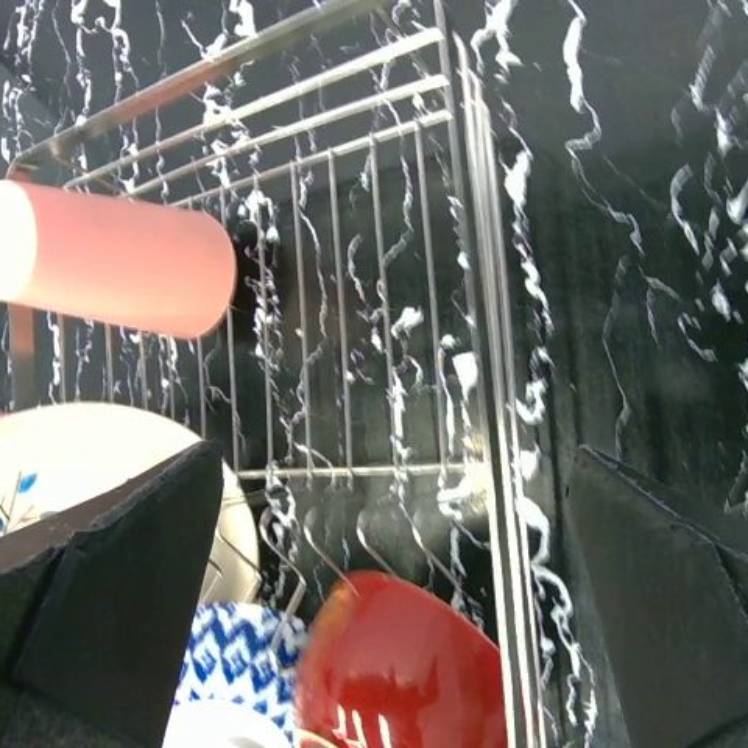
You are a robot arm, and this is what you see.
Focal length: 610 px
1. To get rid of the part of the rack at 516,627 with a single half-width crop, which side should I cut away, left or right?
right
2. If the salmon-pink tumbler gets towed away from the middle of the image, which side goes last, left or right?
right
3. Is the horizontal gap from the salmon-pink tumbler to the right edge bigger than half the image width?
yes
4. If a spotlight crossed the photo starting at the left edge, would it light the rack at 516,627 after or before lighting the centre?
after
